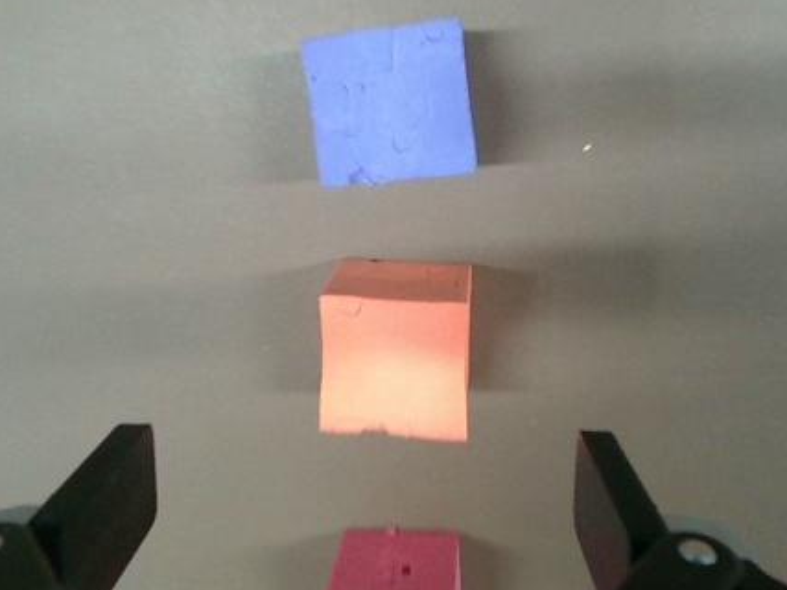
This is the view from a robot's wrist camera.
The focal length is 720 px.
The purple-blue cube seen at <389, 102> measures 6.0 cm across.
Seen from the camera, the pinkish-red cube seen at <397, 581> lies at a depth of 33.1 cm.
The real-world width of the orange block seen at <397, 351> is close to 6.1 cm.
